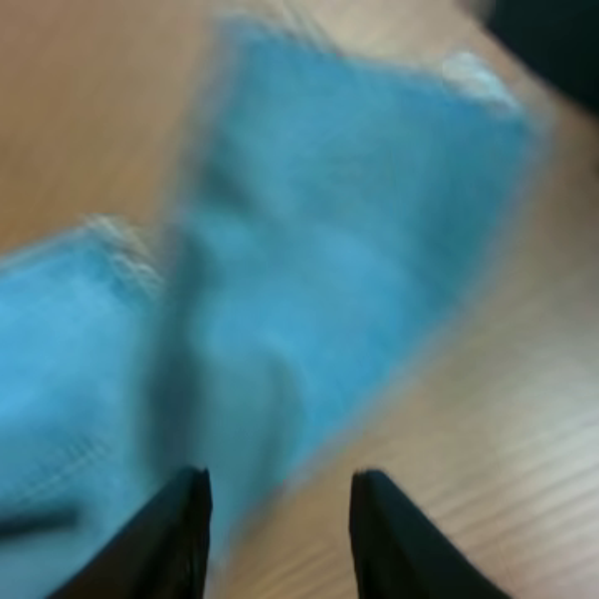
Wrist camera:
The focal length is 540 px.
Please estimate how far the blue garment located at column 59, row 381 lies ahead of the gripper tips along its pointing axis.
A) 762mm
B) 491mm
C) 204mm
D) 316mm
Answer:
C)
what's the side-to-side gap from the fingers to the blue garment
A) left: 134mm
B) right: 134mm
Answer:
A)
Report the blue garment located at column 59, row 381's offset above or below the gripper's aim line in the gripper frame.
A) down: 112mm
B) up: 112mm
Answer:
A)
